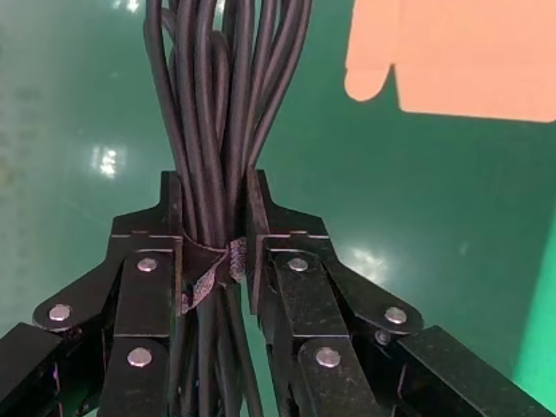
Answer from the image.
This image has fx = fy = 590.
Q: Which is at a greater distance from the camera, the surface at (539, 305) or the surface at (300, 200)?
(1) the surface at (539, 305)
(2) the surface at (300, 200)
A: (2)
Q: Which is closer to where the photo was taken from, the surface at (520, 43) or the surface at (410, 224)?
(1) the surface at (520, 43)
(2) the surface at (410, 224)
A: (1)
Q: Would you say the surface at (358, 125) lies more than 40 cm from where the camera is?
(1) No
(2) Yes
A: (2)
Q: Work out which of the surface at (229, 239) and the surface at (383, 149) is closer to the camera.
(1) the surface at (229, 239)
(2) the surface at (383, 149)
A: (1)
